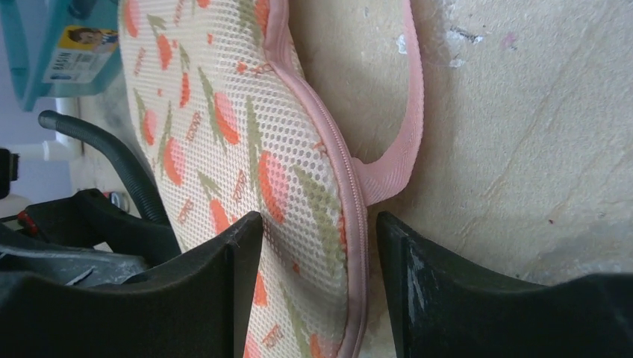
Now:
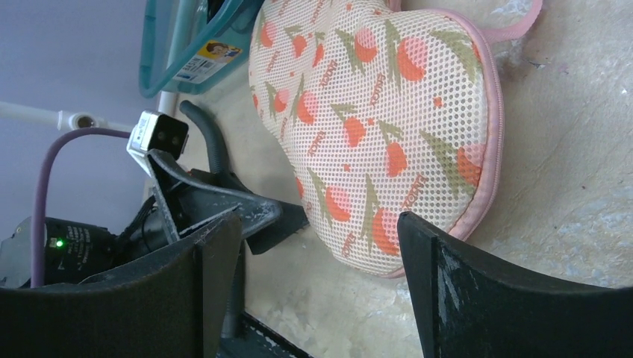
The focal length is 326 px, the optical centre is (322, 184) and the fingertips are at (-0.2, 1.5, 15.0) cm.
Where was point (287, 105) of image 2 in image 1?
[155, 142]
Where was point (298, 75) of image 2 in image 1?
[165, 100]
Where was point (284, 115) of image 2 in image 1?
[153, 155]
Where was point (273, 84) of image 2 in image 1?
[141, 97]
